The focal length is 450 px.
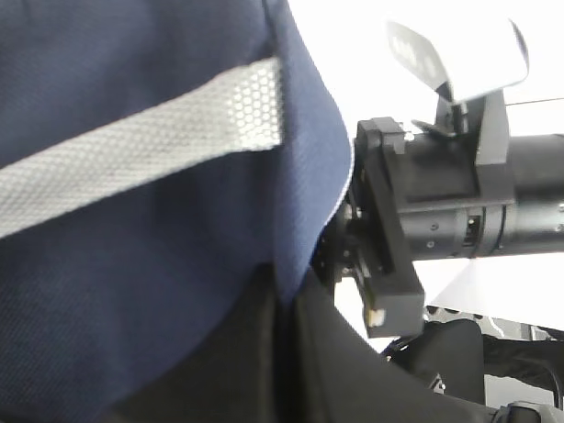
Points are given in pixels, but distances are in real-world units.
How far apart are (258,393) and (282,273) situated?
0.046 m

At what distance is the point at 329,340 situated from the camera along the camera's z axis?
82mm

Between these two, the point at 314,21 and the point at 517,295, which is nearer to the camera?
the point at 314,21

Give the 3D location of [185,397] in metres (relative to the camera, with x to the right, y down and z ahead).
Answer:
(-0.013, 0.025, 0.061)

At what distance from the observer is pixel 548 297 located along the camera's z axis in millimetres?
796

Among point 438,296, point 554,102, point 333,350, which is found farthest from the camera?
point 438,296

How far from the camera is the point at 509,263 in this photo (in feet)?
2.664

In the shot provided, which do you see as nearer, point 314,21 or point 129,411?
point 129,411

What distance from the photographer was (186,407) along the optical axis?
0.189 ft

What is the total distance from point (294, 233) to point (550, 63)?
0.729 metres

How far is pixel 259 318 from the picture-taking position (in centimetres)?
8.8

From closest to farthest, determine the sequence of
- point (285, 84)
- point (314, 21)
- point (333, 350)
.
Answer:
point (333, 350) < point (285, 84) < point (314, 21)

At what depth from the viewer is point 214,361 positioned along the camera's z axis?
7.3cm

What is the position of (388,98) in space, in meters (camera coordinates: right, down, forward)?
(0.141, -0.150, 0.598)

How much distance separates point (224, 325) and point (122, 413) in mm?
32

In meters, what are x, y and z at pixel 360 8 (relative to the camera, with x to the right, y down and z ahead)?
(0.095, -0.247, 0.547)

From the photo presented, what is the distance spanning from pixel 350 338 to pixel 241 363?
0.022 metres

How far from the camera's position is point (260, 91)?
9.9 centimetres

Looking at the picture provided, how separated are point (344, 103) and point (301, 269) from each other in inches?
17.62

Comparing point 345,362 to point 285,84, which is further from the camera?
point 285,84

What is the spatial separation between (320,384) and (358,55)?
530 millimetres

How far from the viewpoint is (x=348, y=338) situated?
0.083m

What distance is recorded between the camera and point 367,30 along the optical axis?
55.9cm
